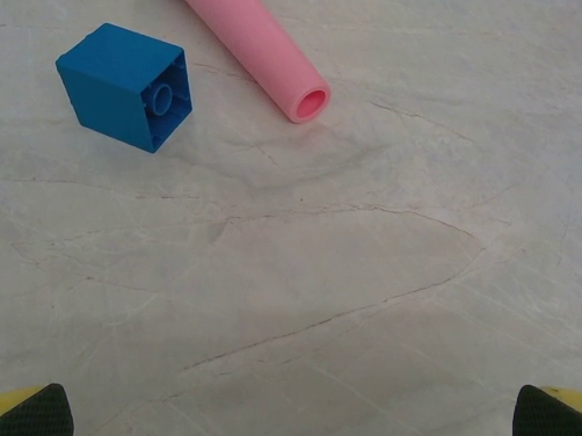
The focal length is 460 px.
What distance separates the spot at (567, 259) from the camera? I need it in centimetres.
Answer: It's roughly 17.4 centimetres from the lens.
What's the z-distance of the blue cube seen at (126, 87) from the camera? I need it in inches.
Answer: Somewhere near 6.7 inches.
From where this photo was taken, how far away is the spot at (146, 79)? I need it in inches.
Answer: Close to 6.8 inches.
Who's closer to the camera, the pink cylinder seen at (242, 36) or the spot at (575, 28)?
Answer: The pink cylinder seen at (242, 36) is closer to the camera.
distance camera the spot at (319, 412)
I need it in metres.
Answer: 0.134 metres, roughly.
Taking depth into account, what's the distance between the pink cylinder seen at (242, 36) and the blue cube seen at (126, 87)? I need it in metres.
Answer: Just about 0.066 metres.
